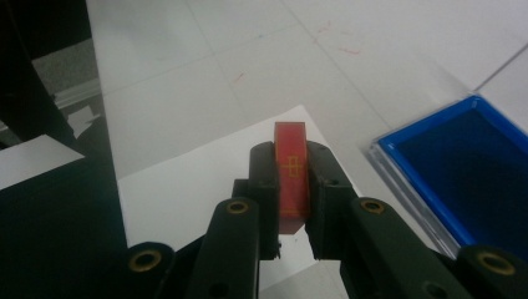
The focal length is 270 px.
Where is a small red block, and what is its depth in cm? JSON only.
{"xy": [290, 178], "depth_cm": 8.9}
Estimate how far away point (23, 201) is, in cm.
19.7
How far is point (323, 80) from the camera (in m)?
0.228
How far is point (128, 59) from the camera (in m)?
0.261
